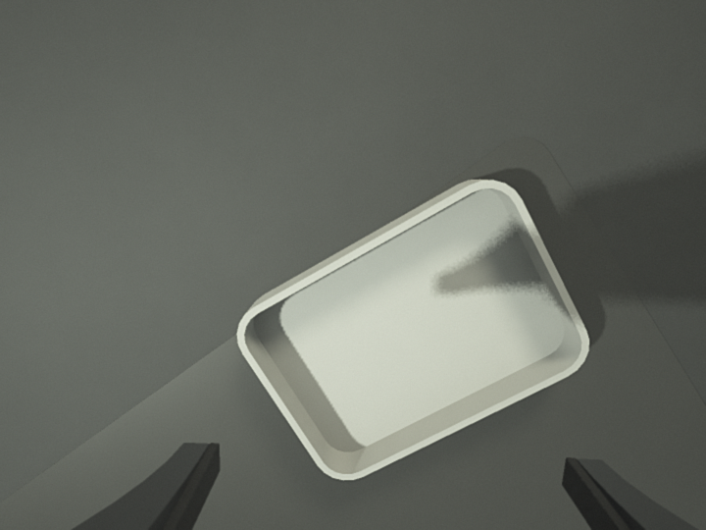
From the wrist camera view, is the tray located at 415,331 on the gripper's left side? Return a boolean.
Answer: False
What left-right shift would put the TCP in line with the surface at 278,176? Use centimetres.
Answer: Left by 3.8 centimetres.
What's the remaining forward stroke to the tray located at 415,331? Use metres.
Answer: 0.081 metres.
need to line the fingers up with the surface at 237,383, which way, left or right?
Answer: Left.
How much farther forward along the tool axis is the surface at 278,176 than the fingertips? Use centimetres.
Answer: 8.4 centimetres.
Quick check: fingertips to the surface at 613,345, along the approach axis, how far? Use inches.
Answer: 3.3 inches.
